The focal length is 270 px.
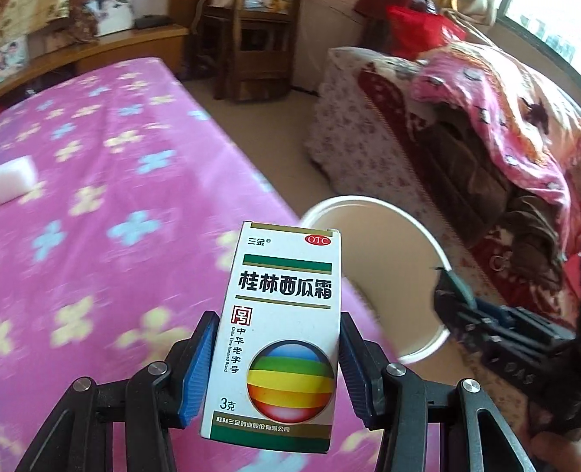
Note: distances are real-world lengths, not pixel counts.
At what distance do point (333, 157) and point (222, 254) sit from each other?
0.787 m

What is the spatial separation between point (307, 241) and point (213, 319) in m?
0.057

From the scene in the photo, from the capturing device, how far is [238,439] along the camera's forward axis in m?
0.076

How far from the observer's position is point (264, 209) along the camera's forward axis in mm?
247

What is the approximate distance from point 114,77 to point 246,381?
0.603m

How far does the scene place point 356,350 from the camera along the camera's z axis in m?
0.088

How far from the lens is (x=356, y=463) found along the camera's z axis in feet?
0.425

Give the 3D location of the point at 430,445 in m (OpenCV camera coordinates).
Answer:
(0.117, 0.165, 0.143)

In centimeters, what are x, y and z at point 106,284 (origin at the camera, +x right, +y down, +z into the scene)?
(-14.0, 3.5, 16.7)

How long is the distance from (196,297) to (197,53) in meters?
1.659

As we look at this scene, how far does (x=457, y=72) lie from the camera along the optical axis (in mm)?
442

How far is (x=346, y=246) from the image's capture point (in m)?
0.497

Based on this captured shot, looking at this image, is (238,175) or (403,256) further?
(403,256)

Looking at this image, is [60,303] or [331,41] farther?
[331,41]

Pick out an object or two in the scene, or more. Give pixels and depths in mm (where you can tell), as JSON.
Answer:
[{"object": "white medicine box", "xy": [280, 336], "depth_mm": 102}, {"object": "pink flowered tablecloth", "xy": [85, 253], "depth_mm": 176}, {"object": "white sponge", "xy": [14, 184]}]

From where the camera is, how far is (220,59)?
108.0 cm

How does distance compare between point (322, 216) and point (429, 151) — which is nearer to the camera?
point (322, 216)

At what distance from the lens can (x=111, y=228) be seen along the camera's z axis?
19.6cm
